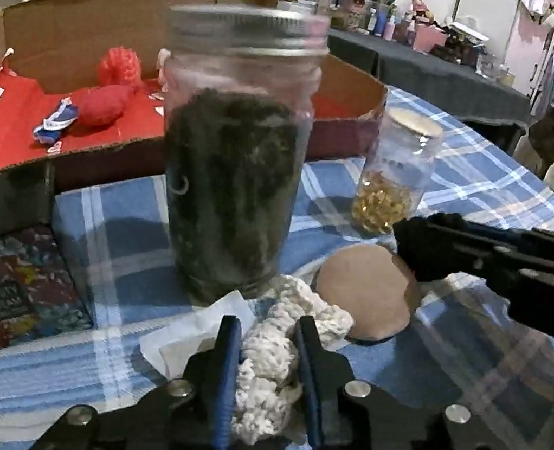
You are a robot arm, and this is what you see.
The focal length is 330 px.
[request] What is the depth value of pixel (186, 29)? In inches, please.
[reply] Its depth is about 3.3 inches.
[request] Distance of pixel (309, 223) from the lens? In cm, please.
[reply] The camera is 21.2 centimetres from pixel (309, 223).
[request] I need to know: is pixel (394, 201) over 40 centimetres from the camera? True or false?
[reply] false
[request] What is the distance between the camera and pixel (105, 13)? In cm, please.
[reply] Estimated at 30.8 centimetres.
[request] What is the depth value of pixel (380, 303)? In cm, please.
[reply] Maybe 15.9 centimetres.
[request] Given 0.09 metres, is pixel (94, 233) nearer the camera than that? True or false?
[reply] false
